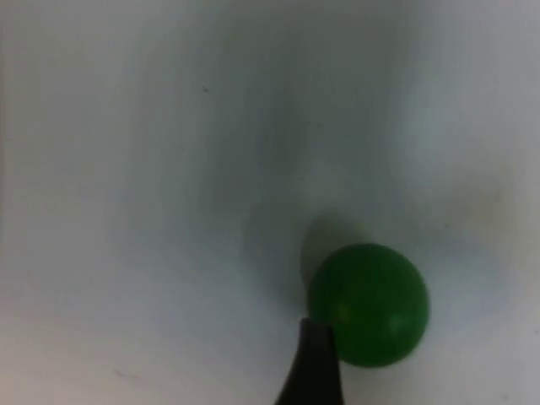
Operator: Estimate the camera's range to the point at x=100, y=177. Report lengths in cm. No need to be exact. Tell me briefly.
Robot: It's roughly 22 centimeters from the lens.
Operator: Work out how far the point at x=45, y=348 is from the camera's viewpoint. Report lengths in cm. No need to be exact. Tell me briefly.
Robot: About 23 centimeters.
Operator: What's the length of the vector from the point at x=499, y=110 to the point at x=45, y=348? Report lengths in cm. No need to be exact. Tell me briefly.
Robot: They're about 21 centimeters apart.
Operator: What is the depth value of the point at x=499, y=110? Report lengths in cm. No need to be exact. Tell me briefly.
Robot: I'd say 19 centimeters.
Operator: Camera-to-point at x=166, y=353 range? Report lengths in cm. No need to be exact. Tell me briefly.
Robot: Roughly 22 centimeters from the viewpoint.
